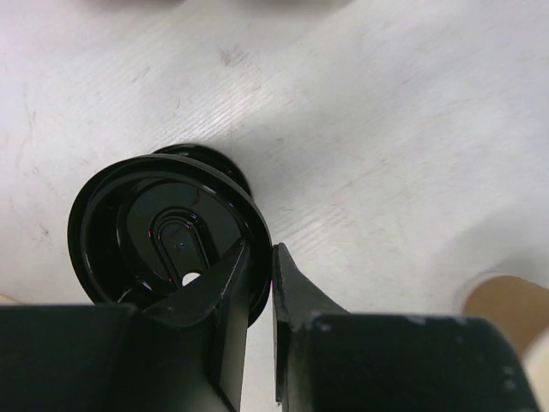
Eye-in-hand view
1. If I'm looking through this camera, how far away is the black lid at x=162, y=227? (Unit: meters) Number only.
0.154
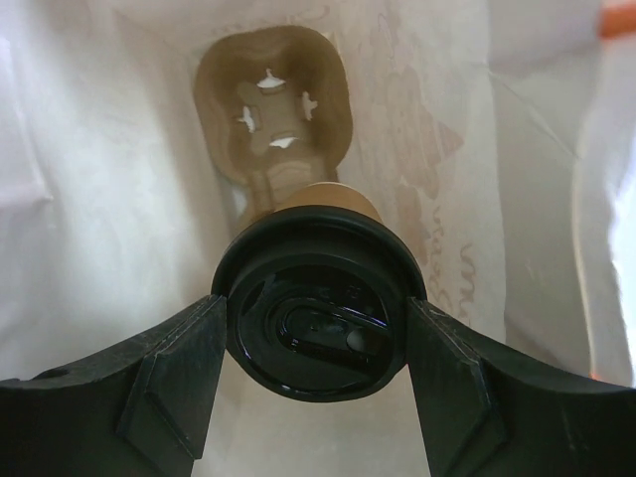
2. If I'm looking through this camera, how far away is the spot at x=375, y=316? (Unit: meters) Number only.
0.140
